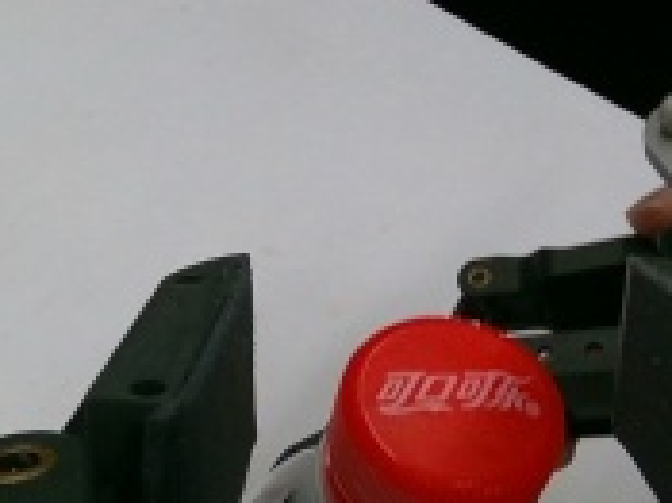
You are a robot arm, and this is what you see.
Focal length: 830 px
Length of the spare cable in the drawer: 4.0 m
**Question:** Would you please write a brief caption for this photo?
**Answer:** Dark gripper jaws around a soda bottle

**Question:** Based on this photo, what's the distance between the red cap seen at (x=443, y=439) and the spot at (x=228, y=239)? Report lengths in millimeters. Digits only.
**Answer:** 283

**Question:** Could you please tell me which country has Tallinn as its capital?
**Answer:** Estonia

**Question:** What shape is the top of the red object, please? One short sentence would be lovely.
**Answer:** The top of the red object is round.

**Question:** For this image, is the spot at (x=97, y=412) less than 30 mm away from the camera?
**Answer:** No.

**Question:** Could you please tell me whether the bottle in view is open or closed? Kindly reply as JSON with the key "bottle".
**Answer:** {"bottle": "closed"}

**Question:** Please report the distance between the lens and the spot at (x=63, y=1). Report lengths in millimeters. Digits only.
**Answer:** 469

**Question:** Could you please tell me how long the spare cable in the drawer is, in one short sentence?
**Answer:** The spare cable in the drawer is 4.0 m long.

